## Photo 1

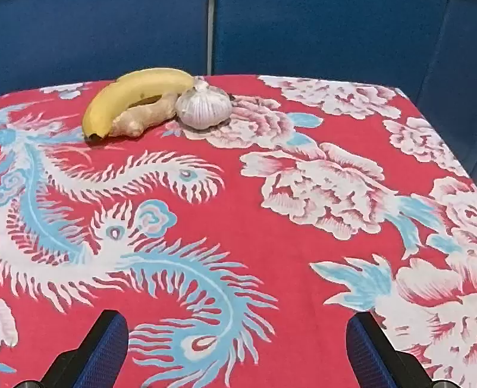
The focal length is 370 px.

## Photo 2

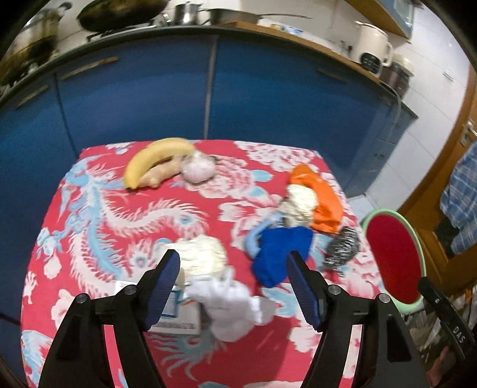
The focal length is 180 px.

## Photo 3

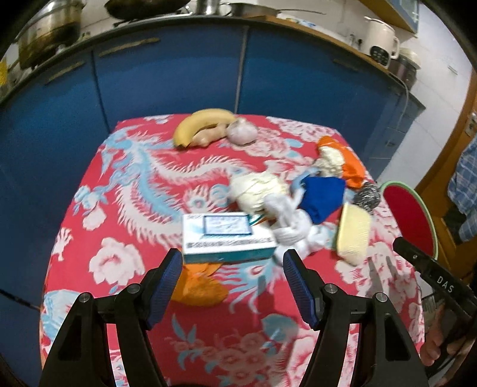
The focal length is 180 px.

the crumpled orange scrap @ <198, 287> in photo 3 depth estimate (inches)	6
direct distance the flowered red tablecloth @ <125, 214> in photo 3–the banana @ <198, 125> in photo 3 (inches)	8
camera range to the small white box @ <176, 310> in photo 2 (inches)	6
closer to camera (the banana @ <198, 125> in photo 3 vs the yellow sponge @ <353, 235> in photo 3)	yellow sponge
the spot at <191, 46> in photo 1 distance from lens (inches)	21
